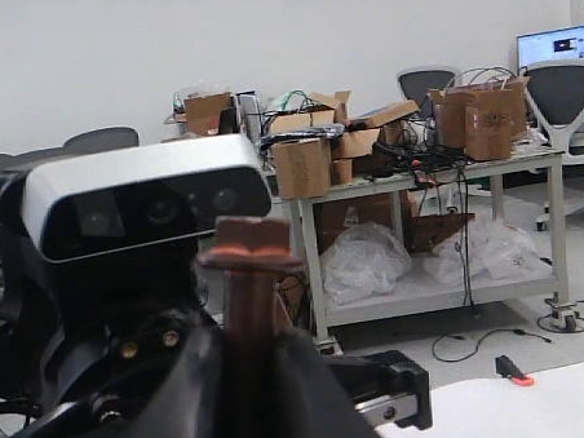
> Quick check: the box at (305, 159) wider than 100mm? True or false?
True
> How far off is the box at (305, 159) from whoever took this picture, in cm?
222
